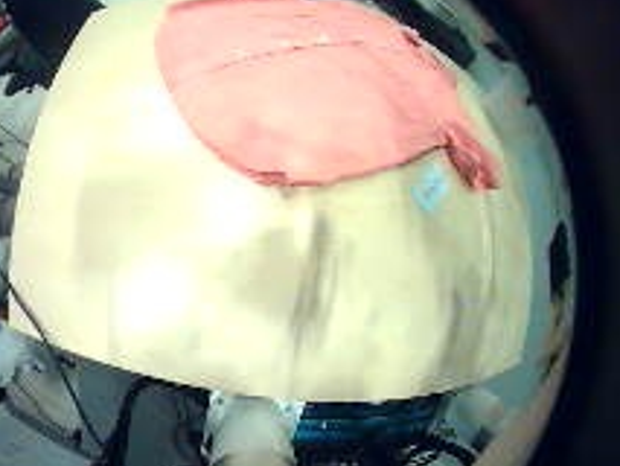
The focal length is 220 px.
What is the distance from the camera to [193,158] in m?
0.235

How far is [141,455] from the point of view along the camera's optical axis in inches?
10.14

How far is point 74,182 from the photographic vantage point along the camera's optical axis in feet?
0.574

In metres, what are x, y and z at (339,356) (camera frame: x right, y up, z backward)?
(0.047, -0.144, -0.260)

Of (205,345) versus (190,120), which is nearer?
(205,345)

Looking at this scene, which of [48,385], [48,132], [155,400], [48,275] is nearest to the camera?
[48,275]

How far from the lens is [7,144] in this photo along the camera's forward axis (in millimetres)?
495

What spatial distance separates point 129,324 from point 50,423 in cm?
173.7

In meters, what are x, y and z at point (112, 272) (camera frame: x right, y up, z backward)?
(-0.225, -0.041, -0.179)

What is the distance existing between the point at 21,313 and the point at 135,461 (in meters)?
0.526

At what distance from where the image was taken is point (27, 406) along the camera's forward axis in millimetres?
259

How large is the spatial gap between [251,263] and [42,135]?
1.352 feet

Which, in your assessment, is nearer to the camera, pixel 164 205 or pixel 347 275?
pixel 164 205

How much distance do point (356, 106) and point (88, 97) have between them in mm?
401

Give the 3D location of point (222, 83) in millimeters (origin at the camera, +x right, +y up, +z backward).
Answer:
(-90, 208, -258)

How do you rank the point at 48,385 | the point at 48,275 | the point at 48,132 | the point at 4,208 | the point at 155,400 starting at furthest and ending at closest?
the point at 4,208
the point at 48,385
the point at 155,400
the point at 48,132
the point at 48,275

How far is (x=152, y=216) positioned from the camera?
20.8 cm

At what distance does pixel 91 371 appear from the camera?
0.821 ft

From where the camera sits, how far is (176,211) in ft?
0.716

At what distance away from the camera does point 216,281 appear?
223 mm

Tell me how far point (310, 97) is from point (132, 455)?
33.80 inches

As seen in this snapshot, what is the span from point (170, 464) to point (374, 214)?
2.290 feet

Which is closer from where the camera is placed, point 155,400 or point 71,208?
point 71,208
